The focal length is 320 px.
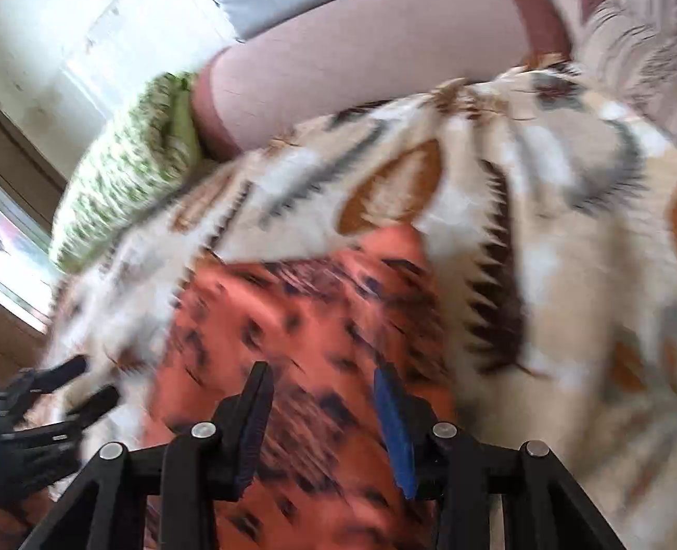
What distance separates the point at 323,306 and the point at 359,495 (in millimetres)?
127

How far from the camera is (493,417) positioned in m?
0.169

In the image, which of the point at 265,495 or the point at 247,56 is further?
the point at 247,56

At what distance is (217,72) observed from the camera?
0.546m

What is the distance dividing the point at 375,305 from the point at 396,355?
0.036 m

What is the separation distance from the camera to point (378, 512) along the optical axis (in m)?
0.118

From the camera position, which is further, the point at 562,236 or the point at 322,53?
the point at 322,53

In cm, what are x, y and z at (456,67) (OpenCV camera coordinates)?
(20.8, -35.7, 44.1)

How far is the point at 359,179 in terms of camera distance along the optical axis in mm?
370

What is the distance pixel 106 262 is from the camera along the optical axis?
59.1cm

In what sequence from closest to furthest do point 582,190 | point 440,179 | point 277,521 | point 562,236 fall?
1. point 277,521
2. point 562,236
3. point 582,190
4. point 440,179

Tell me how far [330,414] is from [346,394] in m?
0.014

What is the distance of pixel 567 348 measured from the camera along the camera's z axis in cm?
14.0

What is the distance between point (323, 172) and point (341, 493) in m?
0.374

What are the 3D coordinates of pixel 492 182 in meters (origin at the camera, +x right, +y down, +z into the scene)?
(0.153, -0.092, 0.283)

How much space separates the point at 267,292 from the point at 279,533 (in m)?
0.177

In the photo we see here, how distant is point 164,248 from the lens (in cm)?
49.1

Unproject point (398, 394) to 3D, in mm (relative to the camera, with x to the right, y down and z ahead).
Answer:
(19, 37, 94)

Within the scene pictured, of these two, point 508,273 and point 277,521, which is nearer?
point 277,521

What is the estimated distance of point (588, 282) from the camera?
0.148 metres

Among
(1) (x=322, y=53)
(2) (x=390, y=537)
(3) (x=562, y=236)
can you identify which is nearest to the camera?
(2) (x=390, y=537)

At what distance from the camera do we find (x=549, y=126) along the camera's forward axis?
0.932 feet

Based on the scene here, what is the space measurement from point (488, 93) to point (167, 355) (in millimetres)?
517
